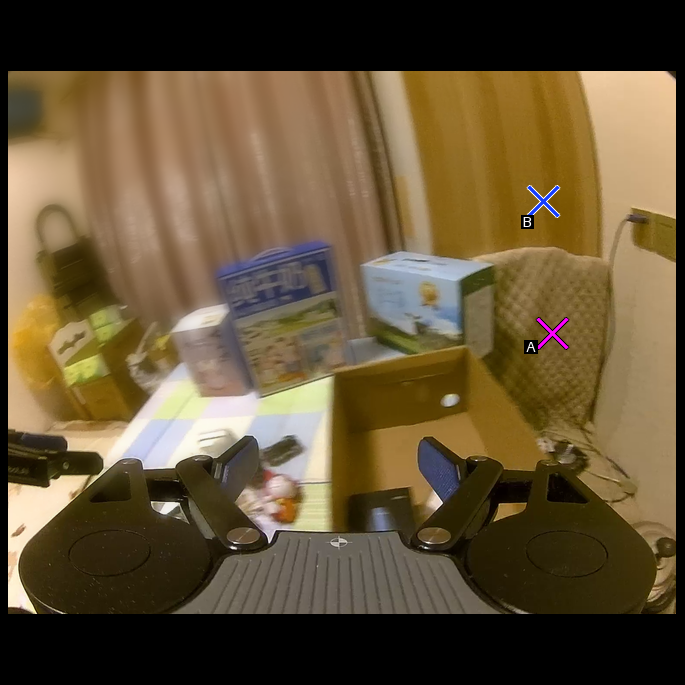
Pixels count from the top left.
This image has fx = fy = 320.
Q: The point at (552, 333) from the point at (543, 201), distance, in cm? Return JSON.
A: {"answer_cm": 33.5}
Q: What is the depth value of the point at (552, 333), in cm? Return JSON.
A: {"answer_cm": 70.8}
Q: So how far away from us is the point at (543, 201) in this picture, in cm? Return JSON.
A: {"answer_cm": 63.3}
